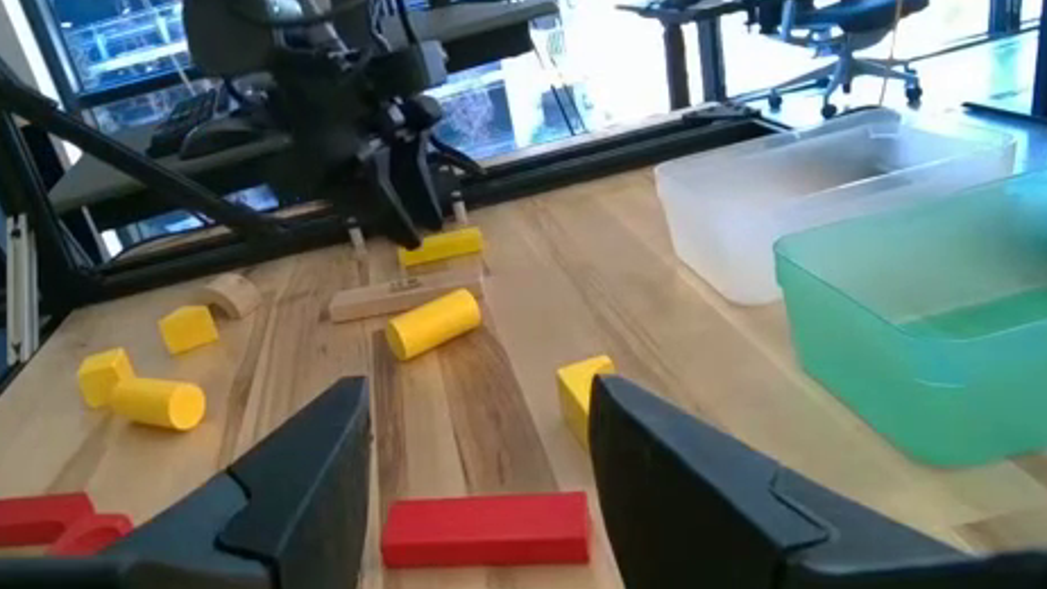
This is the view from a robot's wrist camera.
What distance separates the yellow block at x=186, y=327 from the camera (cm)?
The yellow block at x=186, y=327 sits 58.8cm from the camera.
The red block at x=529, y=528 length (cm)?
The span of the red block at x=529, y=528 along its longest direction is 8.9cm.
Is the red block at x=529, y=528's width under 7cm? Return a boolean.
true
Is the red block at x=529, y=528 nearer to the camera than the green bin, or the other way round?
When the green bin and the red block at x=529, y=528 are compared by distance to the camera, the closer is the red block.
